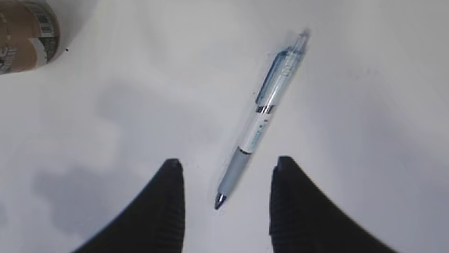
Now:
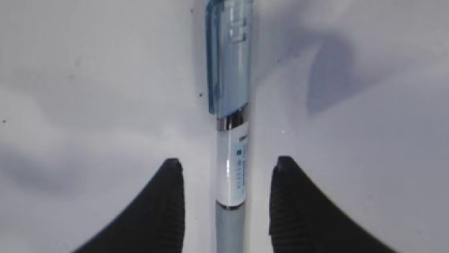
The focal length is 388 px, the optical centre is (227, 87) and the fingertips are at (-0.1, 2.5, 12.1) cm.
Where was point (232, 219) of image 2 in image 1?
[242, 158]
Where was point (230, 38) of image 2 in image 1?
[281, 72]
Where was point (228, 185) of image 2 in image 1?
[247, 139]
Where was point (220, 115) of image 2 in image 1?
[259, 105]
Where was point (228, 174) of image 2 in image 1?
[250, 134]
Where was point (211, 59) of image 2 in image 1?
[267, 78]
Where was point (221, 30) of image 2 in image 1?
[278, 67]
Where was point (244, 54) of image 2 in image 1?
[284, 82]
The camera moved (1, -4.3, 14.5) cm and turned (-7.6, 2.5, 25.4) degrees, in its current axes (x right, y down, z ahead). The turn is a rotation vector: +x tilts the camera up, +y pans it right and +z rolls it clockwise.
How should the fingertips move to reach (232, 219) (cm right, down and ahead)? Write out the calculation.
Same point in image 1: (242, 158)
Lens distortion: small
Corrected for the turn = (242, 158) rotated by (7.6, -2.5, -25.4) degrees = (243, 98)
Parallax in y = 98 - 219 = -121 px
Pixels from centre = 98 - 87 = 11 px
Depth = (focal length * move down - pixels from centre * move ahead) / parallax = (388 * (-4.3) - 11 * 14.5) / (-121) = (-1668.4 - 159.5) / (-121) = -1827.9 / (-121) = 15.1 cm
Right of the camera = (x - centre x) * depth / focal length = (232 - 227) * 15.1 / 388 = 0.2 cm
Down from the camera = (y - centre y) * depth / focal length = (219 - 87) * 15.1 / 388 = 5.1 cm
From the fingertips = (right, down, depth) - fingertips = (0.2, 5.1, 15.1) - (-0.1, 2.5, 12.1) = (0.3, 2.6, 3.0) cm
If I closed now, would that point be between the fingertips? no
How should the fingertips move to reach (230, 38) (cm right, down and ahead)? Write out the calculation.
Same point in image 1: (281, 72)
Lens distortion: small
Corrected for the turn = (281, 72) rotated by (7.6, -2.5, -25.4) degrees = (242, 3)
Parallax in y = 3 - 38 = -35 px
Pixels from centre = 3 - 87 = -84 px
Depth = (focal length * move down - pixels from centre * move ahead) / parallax = (388 * (-4.3) - (-84) * 14.5) / (-35) = (-1668.4 - (-1218)) / (-35) = -450.4 / (-35) = 12.9 cm
Right of the camera = (x - centre x) * depth / focal length = (230 - 227) * 12.9 / 388 = 0.1 cm
Down from the camera = (y - centre y) * depth / focal length = (38 - 87) * 12.9 / 388 = -1.6 cm
From the fingertips = (right, down, depth) - fingertips = (0.1, -1.6, 12.9) - (-0.1, 2.5, 12.1) = (0.2, -4.1, 0.8) cm
If I closed now, would that point be between the fingertips? no
